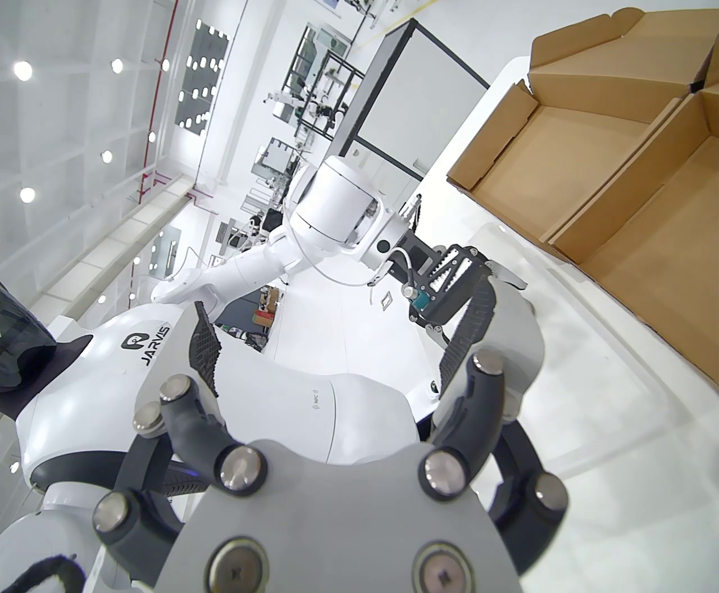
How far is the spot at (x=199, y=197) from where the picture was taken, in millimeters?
Roughly 6154 millimeters from the viewpoint.
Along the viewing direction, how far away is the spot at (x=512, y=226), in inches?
That's 15.7 inches.
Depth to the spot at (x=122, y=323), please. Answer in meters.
It's about 0.412 meters away.
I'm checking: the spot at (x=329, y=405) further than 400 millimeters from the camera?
Yes.
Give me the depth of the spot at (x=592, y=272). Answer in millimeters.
About 323 millimeters from the camera.
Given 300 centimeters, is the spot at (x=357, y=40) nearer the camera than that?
No.
